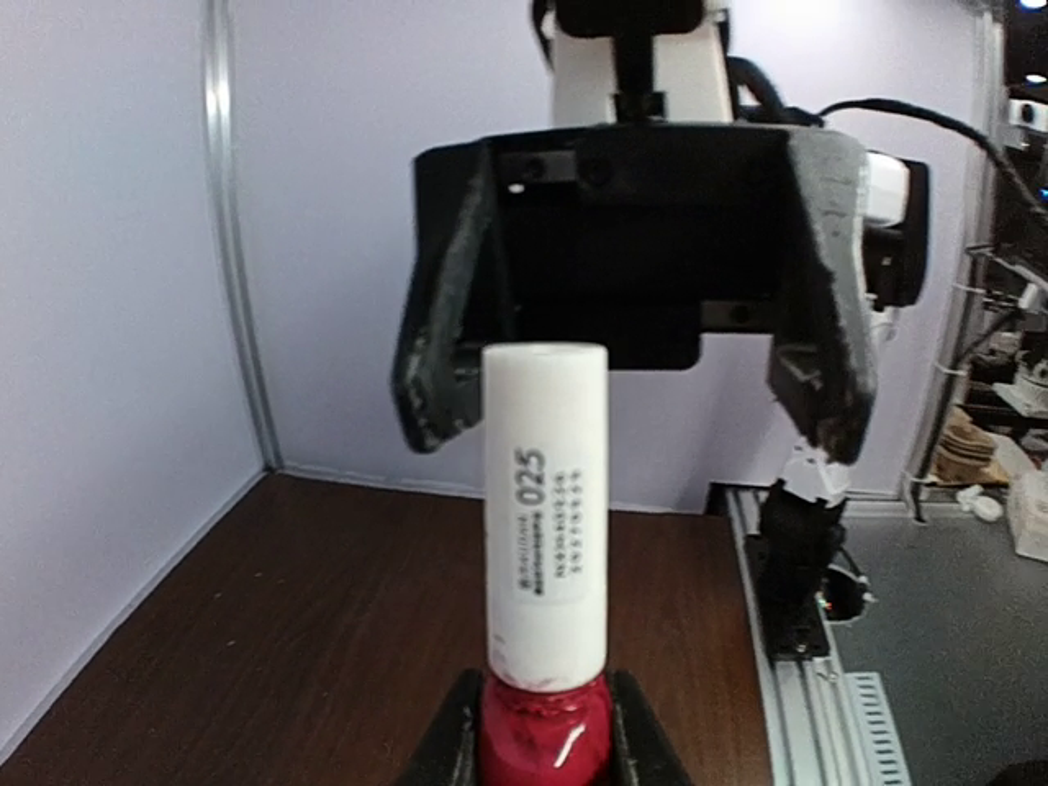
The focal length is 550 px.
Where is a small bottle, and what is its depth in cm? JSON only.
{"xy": [547, 696], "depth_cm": 6.7}
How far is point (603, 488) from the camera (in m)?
0.07
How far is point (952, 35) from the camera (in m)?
0.44
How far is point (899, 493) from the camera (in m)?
0.70
